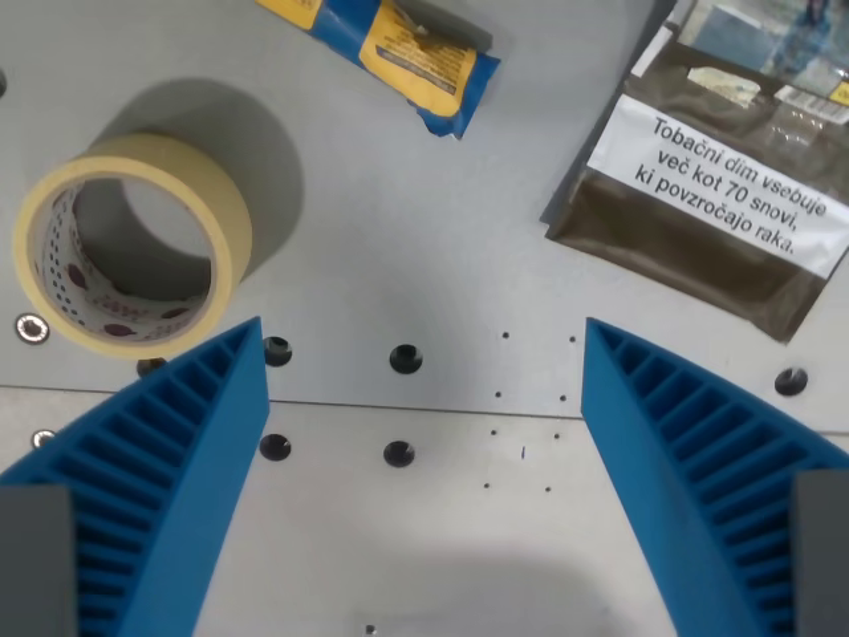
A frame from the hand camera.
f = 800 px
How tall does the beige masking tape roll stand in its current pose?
In this pose, the height of the beige masking tape roll is 0.054 m.

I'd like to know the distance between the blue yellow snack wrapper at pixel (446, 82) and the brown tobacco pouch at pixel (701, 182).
In the real scene, the blue yellow snack wrapper at pixel (446, 82) and the brown tobacco pouch at pixel (701, 182) are separated by 0.135 m, point to point.

